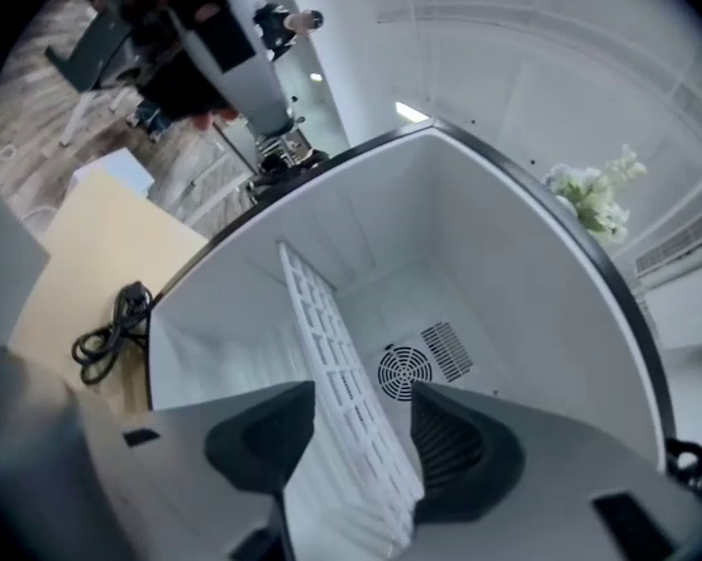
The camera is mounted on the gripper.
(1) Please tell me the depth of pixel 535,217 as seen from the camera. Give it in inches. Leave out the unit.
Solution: 3.8
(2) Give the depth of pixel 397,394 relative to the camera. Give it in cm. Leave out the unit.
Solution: 24.6
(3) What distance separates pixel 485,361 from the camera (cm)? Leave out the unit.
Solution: 23.0
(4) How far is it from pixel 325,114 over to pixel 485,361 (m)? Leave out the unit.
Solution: 5.754
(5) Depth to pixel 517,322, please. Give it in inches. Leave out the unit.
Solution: 6.0
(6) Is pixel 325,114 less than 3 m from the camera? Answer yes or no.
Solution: no
